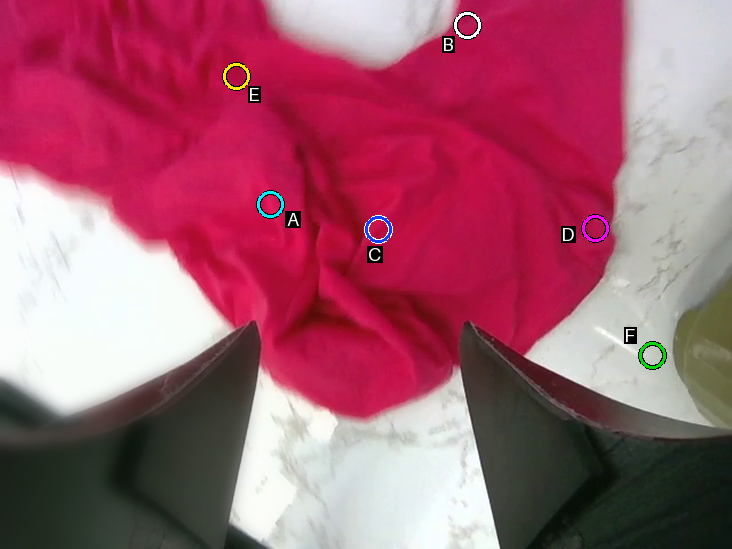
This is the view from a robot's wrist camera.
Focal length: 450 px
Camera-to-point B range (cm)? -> Point B sits 28.8 cm from the camera.
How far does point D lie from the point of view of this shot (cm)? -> In this image, the depth of point D is roughly 29.8 cm.
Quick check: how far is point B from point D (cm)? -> The real-world distance between point B and point D is approximately 15.8 cm.
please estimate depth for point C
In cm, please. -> Along the camera's viewing axis, point C is 30.0 cm out.
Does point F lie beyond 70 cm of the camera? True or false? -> false
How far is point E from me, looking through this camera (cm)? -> From the viewpoint of this photo, point E is 30.7 cm away.
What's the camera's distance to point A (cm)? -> The z-distance from the camera to point A is 29.0 cm.
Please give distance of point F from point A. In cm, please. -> A straight line from point F to point A would be 29.4 cm long.
